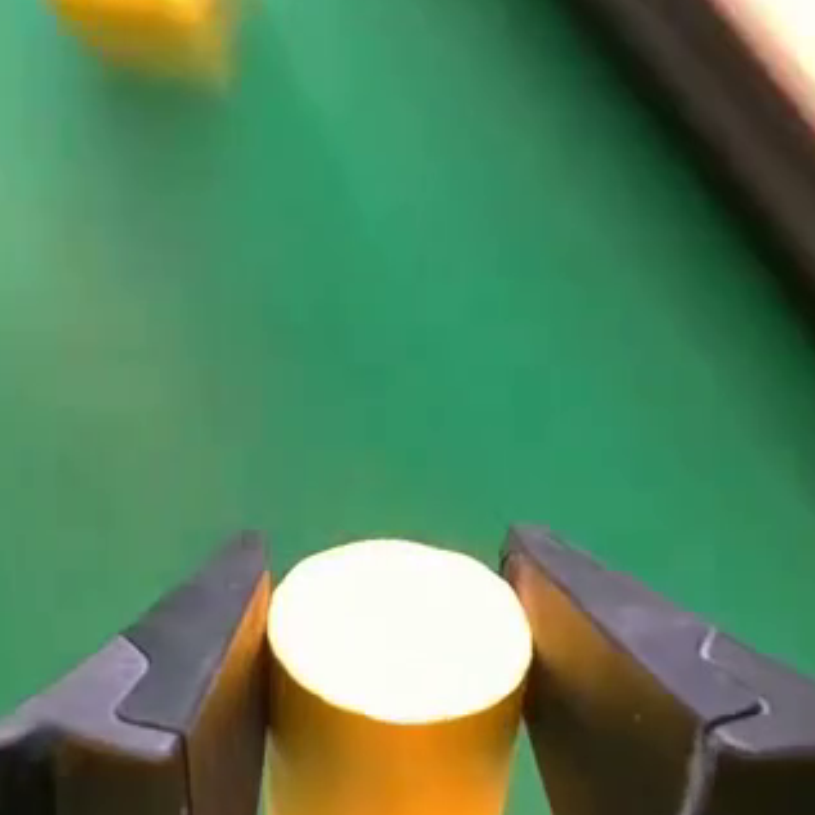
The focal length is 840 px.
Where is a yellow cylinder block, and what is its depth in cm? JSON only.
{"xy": [399, 662], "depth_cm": 8.8}
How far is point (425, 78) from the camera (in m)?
0.180
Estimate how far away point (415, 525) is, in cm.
17.2
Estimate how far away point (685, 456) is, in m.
0.170
